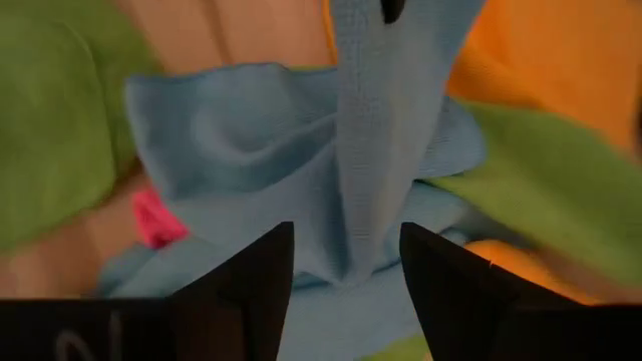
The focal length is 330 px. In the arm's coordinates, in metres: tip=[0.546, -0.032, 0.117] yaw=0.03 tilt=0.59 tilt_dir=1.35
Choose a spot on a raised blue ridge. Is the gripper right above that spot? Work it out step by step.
Raised blue ridge: pixel (371, 169)
Spot straight below the gripper: (333, 244)
Offset right in the picture ≈ 0.006 m
Offset up in the picture ≈ 0.023 m
Picture right, in the arm's axes = (cos(yaw), sin(yaw)) = (cos(0.03), sin(0.03)) = (1.000, 0.030)
Picture up, in the arm's axes = (-sin(yaw), cos(yaw)) = (-0.030, 1.000)
Move = offset right * picture right + offset up * picture up = 0.006 * (1.000, 0.030) + 0.023 * (-0.030, 1.000) = (0.005, 0.023) m
Goal = tip + move = (0.546, -0.032) + (0.005, 0.023) = (0.551, -0.009) m
Length of the move = sqrt(0.005^2 + 0.023^2) = 0.024 m
Lined up (within 0.02 m)? 0.024 >= 0.02, so no
